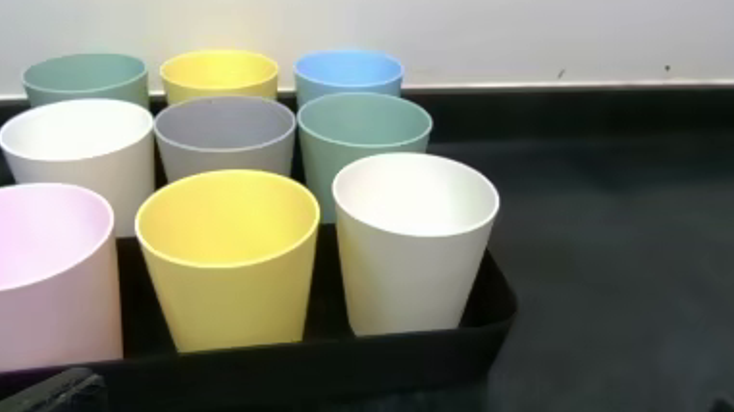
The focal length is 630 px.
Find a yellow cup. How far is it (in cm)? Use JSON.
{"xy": [224, 220], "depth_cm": 28.9}
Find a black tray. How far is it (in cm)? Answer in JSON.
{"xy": [332, 364], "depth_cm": 26.6}
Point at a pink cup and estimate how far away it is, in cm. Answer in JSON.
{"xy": [6, 258], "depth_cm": 27.2}
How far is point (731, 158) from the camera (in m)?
0.557
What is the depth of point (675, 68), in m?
0.555
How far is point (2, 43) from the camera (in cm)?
42.6
